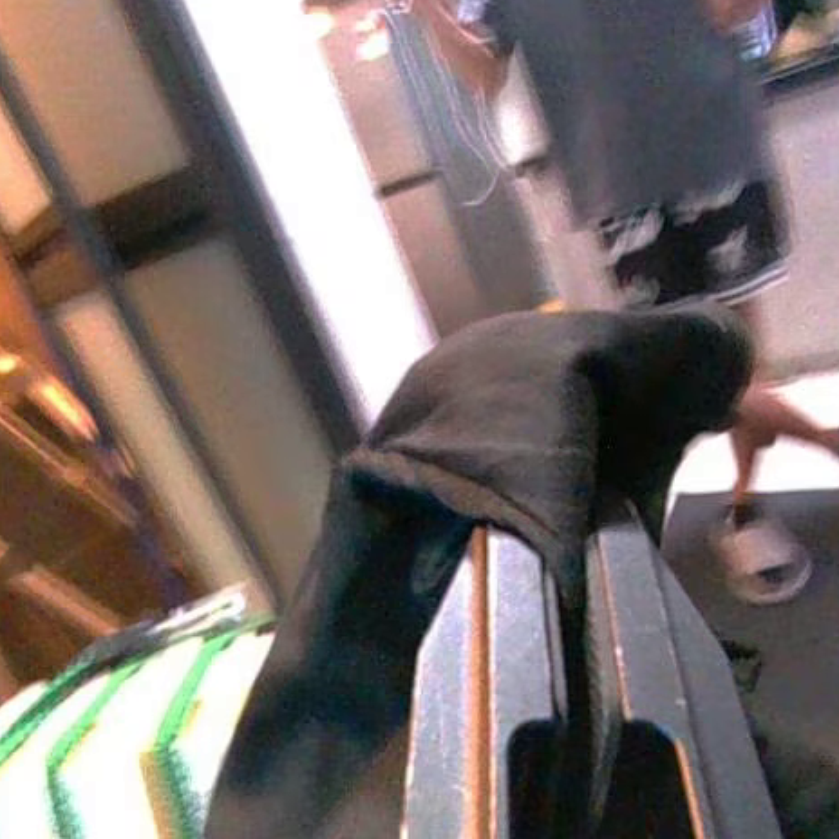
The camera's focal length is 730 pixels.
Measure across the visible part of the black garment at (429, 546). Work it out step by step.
Actual span ≈ 9.7 cm
Edge pixels: (246, 708), (694, 312)
Span in the image = √((694 - 246)² + (708 - 312)²) = 598 px
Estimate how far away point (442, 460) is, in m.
0.100
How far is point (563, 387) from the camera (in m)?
0.099
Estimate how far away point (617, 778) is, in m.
0.067
